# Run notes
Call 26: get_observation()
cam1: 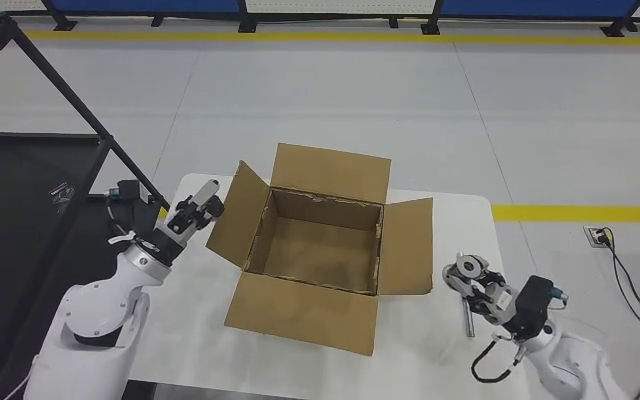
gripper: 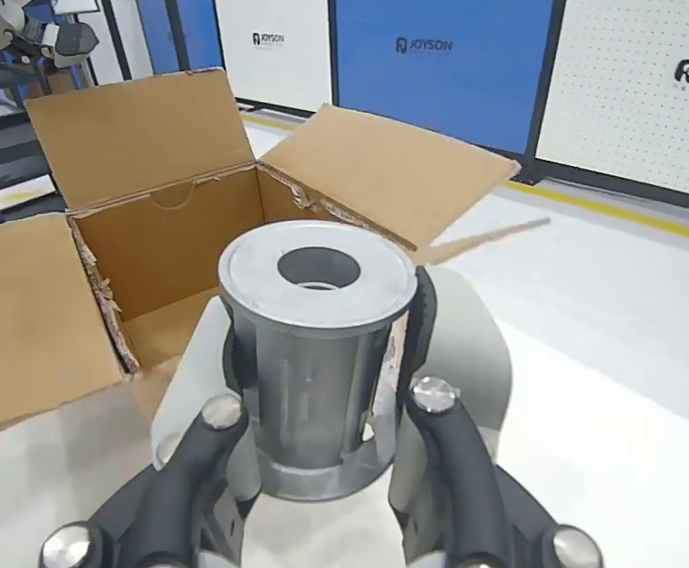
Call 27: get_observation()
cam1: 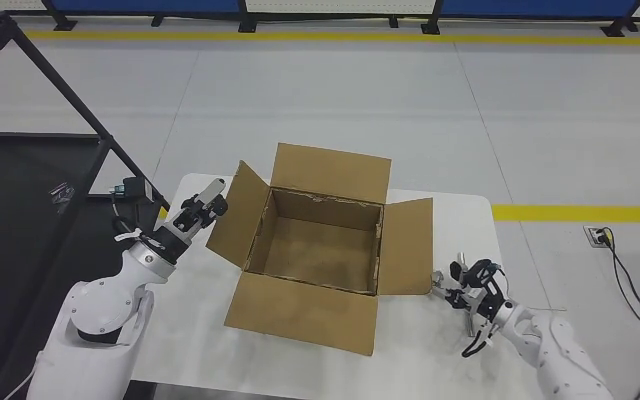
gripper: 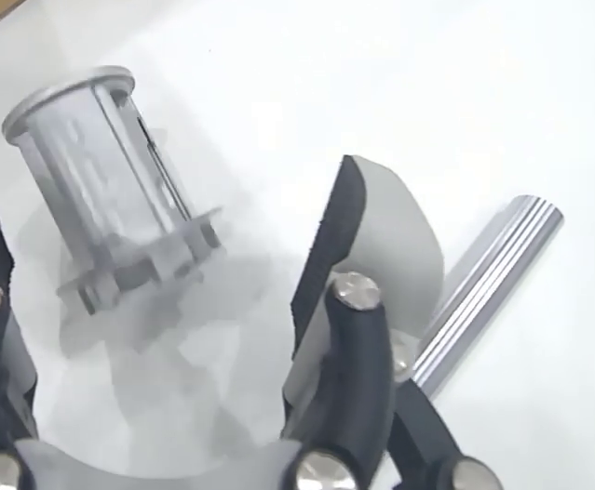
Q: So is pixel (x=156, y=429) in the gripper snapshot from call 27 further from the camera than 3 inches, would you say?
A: yes
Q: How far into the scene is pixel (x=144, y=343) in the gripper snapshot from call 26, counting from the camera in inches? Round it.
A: approx. 20 inches
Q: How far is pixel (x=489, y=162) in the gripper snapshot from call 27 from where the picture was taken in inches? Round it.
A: approx. 7 inches
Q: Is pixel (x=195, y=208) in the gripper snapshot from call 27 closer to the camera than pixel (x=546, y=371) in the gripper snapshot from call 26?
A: yes
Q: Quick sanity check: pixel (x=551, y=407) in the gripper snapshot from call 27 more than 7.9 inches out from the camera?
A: no
